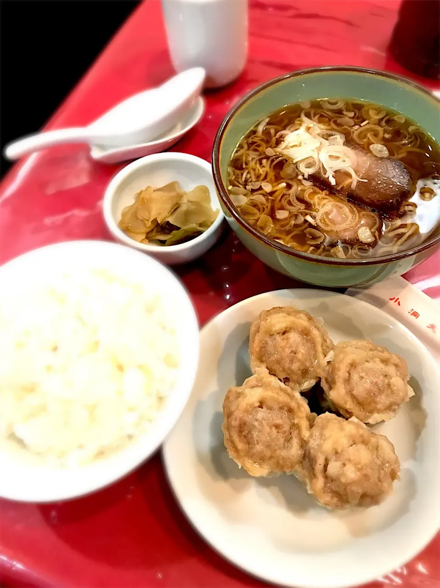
1. Does the camera see the white plate seen at 155,144 from a shorter distance than the fried shumai dumpling seen at 265,425? Return a boolean.
False
2. Could you estimate how far the small white bowl seen at 156,178 is from the camera?
41.3 cm.
3. Need the camera-distance difference: the spot at pixel 147,22 minus the spot at pixel 288,171.
12.9 cm.
4. Which has the larger depth value, the white ceramic spoon seen at 126,118 or the spot at pixel 52,262?
The white ceramic spoon seen at 126,118.
5. Estimate the distance from the camera to the spot at pixel 22,276.
32.8 cm.
